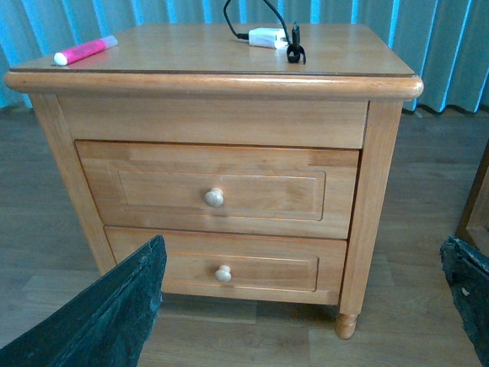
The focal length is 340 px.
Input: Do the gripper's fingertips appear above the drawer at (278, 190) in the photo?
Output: No.
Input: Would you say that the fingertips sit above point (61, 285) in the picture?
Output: Yes.
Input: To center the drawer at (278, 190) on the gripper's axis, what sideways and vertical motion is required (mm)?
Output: 2 millimeters right / 180 millimeters down.
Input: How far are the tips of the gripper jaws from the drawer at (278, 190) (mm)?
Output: Approx. 348 millimeters.
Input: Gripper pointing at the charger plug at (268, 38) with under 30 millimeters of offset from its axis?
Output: Yes.
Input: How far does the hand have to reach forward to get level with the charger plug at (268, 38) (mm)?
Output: Approx. 433 millimeters.
